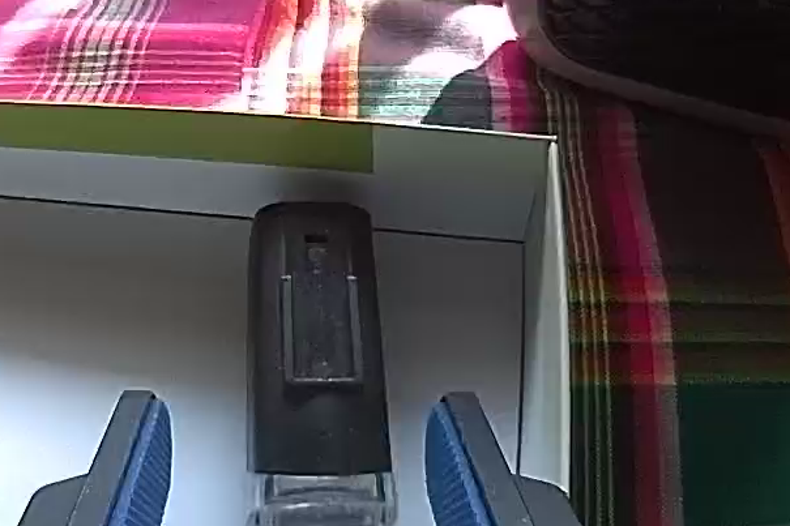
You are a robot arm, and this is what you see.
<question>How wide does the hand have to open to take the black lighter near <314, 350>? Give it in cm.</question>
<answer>That'd be about 2.5 cm.</answer>
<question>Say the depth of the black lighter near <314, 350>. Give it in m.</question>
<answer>Roughly 0.147 m from the viewpoint.</answer>
